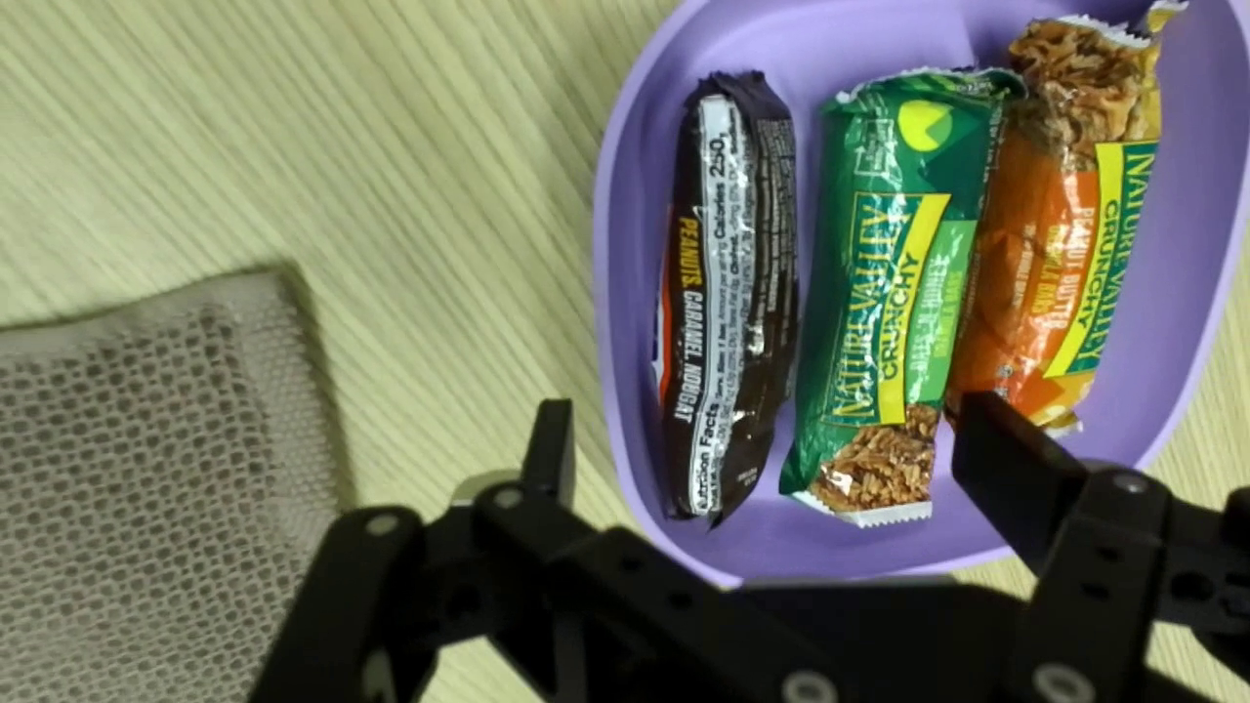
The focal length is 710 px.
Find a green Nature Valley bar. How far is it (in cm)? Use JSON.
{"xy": [883, 303], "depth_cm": 19.1}
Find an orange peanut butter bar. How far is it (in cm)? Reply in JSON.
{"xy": [1045, 235], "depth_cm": 19.2}
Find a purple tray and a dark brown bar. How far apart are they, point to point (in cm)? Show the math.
Purple tray: pixel (625, 431), depth ≈ 19.7 cm
Dark brown bar: pixel (729, 293), depth ≈ 18.4 cm
Offset across the image ≈ 4.6 cm
Depth offset = 19.7 − 18.4 = 1.3 cm
Distance = √(offset across the image² + depth offset²) = √(4.6² + 1.3²) = 4.8 cm
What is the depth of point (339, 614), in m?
0.087
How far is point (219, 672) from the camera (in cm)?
22.6
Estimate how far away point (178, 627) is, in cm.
21.8
